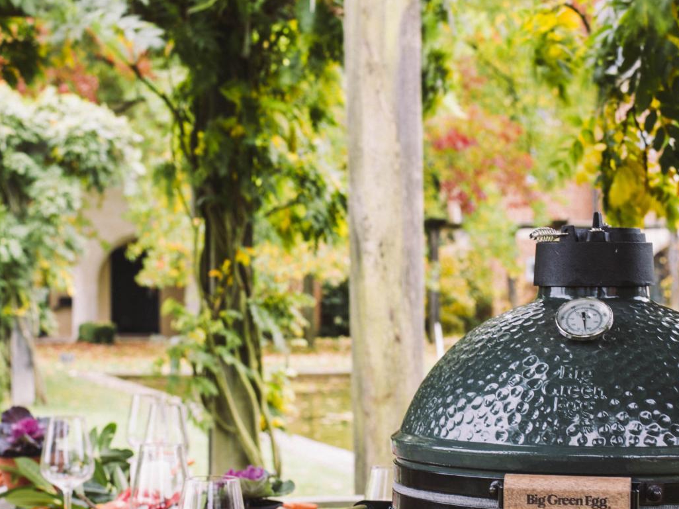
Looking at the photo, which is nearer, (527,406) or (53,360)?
(527,406)

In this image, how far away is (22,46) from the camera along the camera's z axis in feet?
24.9

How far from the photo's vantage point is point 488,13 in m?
12.4

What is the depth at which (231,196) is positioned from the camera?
7.41m

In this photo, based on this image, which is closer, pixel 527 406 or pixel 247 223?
pixel 527 406

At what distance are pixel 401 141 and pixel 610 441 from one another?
436cm

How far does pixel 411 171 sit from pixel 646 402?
172 inches

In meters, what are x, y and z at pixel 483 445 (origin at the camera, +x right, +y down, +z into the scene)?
(0.14, 0.19, 1.49)

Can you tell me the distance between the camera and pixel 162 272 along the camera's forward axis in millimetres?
17075

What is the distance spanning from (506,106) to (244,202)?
7.05m

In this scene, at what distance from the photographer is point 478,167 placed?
1430 cm

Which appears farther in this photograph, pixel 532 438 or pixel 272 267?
pixel 272 267

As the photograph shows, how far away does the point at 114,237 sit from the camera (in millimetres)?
25505

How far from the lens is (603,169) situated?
11.7ft

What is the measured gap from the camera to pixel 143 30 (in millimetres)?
6775

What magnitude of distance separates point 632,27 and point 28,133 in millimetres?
11588

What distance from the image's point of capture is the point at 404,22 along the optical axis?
5.83 m

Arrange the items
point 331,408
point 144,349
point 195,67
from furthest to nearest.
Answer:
point 144,349, point 331,408, point 195,67

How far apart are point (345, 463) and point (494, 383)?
9.15 metres

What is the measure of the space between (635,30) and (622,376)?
5.53 feet

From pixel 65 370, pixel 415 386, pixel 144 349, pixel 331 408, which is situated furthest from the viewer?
pixel 144 349

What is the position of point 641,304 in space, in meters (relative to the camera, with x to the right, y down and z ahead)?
(0.31, 0.05, 1.60)

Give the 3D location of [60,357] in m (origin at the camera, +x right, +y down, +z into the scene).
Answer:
(-4.24, 1.57, 23.34)
